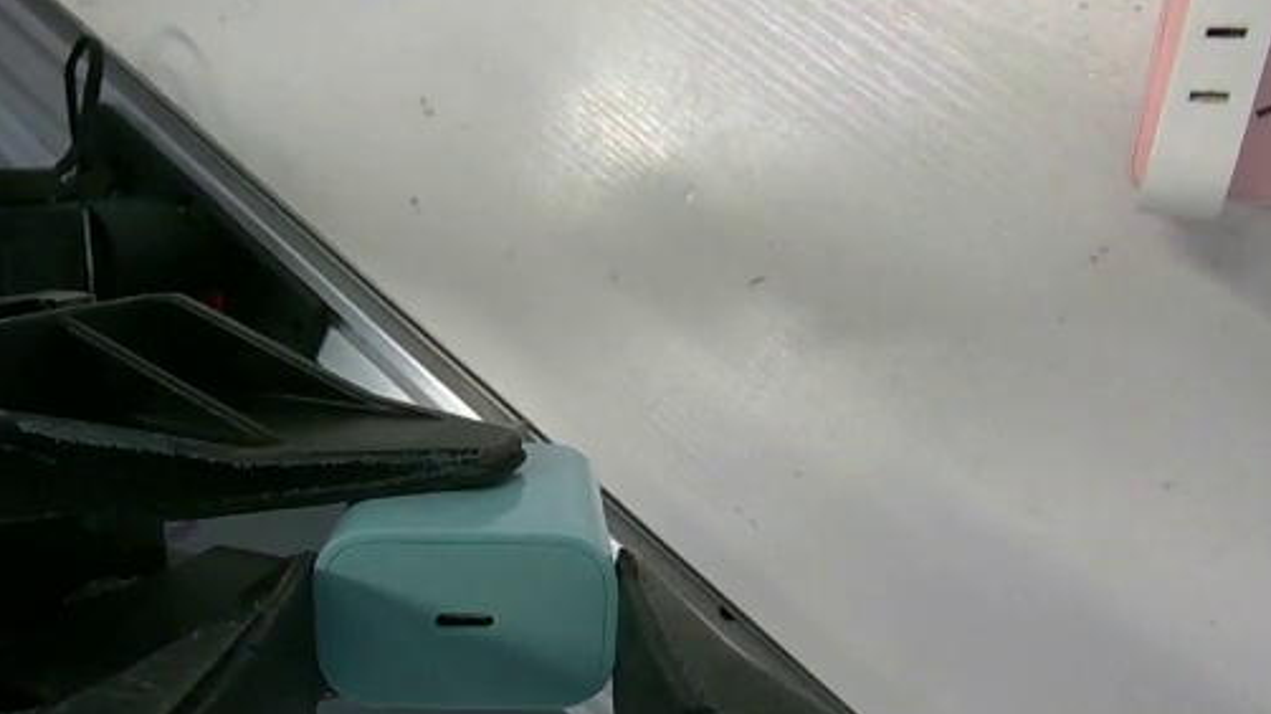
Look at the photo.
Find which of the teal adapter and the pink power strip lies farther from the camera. the pink power strip
